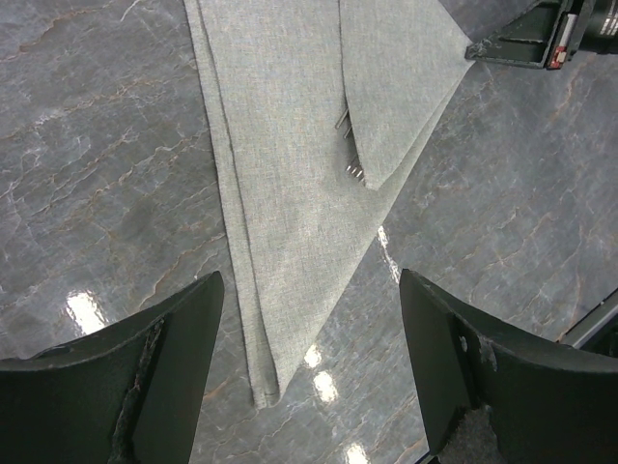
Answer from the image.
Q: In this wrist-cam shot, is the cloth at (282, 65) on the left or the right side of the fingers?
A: left
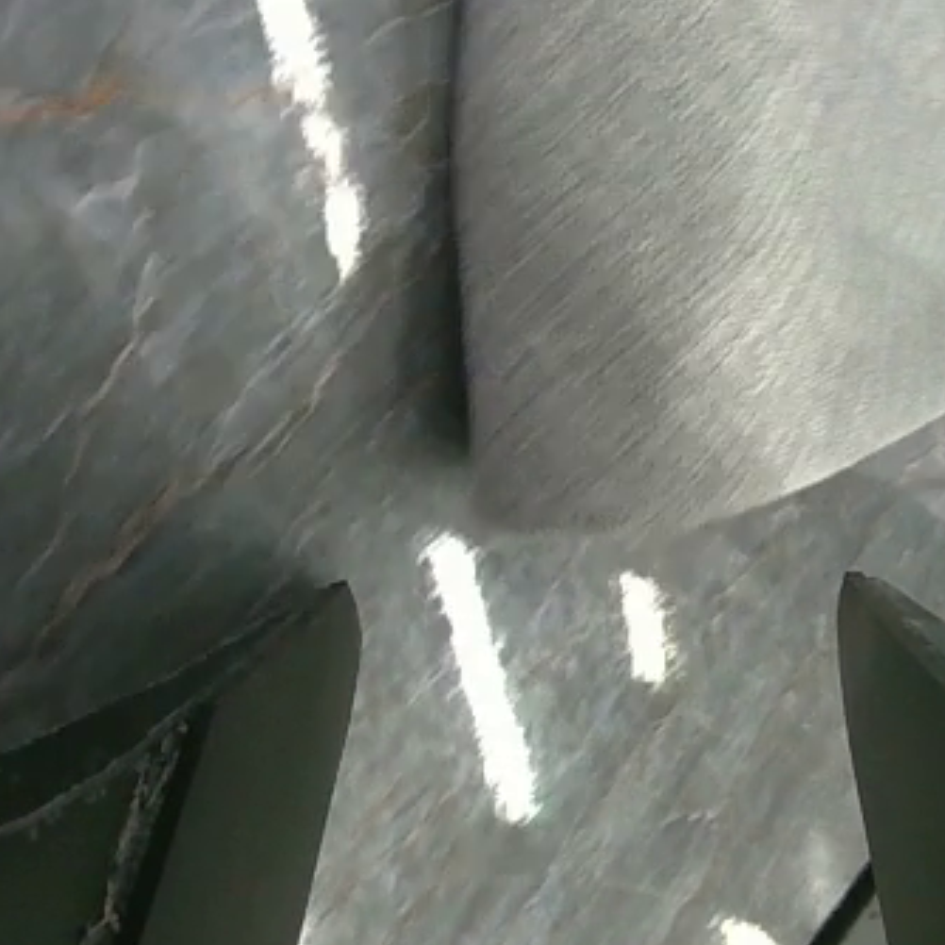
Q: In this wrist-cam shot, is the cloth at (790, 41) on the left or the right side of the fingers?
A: right
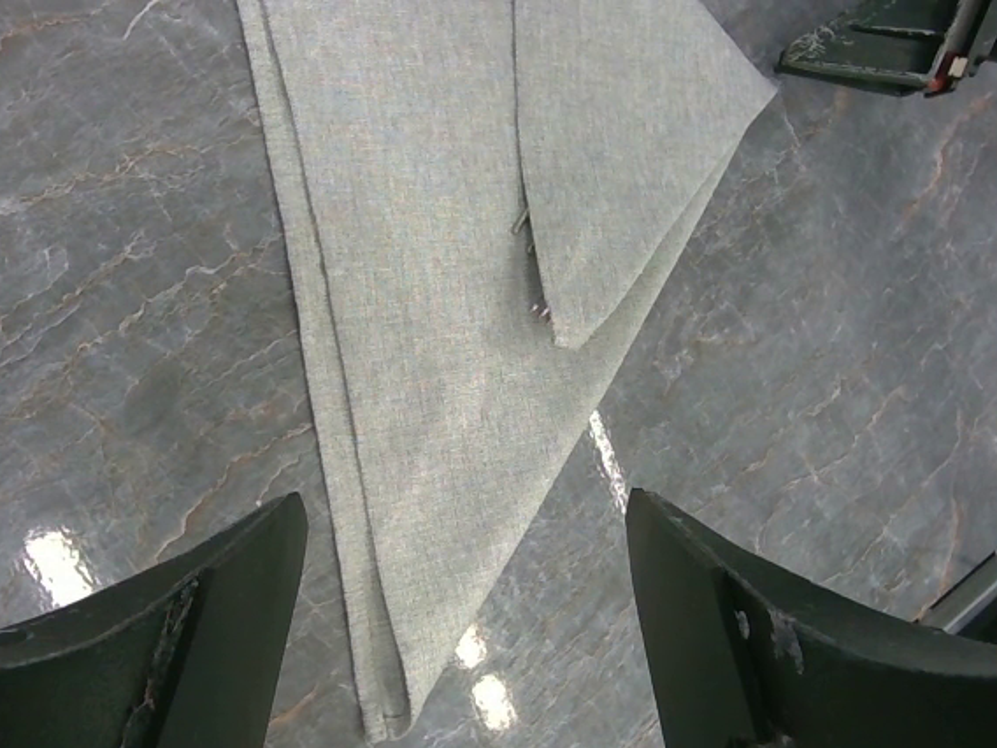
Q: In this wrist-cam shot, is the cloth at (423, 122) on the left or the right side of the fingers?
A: left
